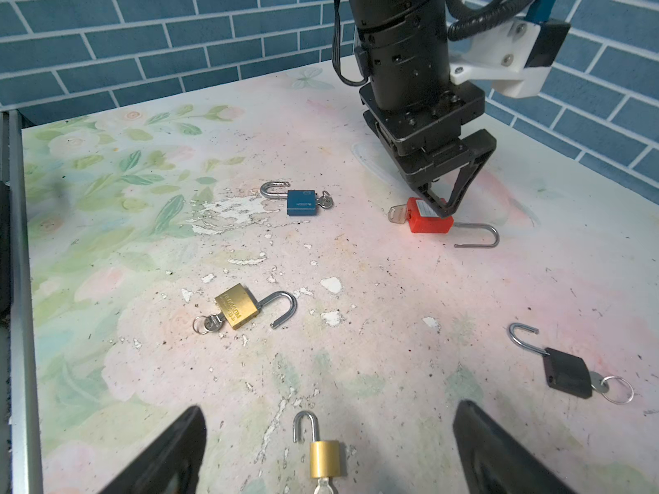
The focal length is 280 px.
Query: Determine which of the black padlock @ (x=567, y=371) and the small round brass padlock @ (x=323, y=459) is closer to the gripper's fingertips and name it.
a. the black padlock
b. the small round brass padlock
Result: b
Query: right or left: which way should the blue padlock @ (x=302, y=202) be moved, in this photo, to come into line with the gripper?
a. right
b. left
Result: a
Query: The black padlock @ (x=567, y=371) stays put; to reach it, must the blue padlock @ (x=302, y=202) move farther from the camera or closer to it?
a. farther
b. closer
Result: b
Query: Looking at this photo, which direction (right or left) should the gripper shift to avoid the square brass padlock @ (x=236, y=306)?
a. right
b. left
Result: a
Query: From the square brass padlock @ (x=236, y=306), which vertical direction in the image leads to the blue padlock @ (x=302, y=202)? Pick up or down.
a. up
b. down
Result: a
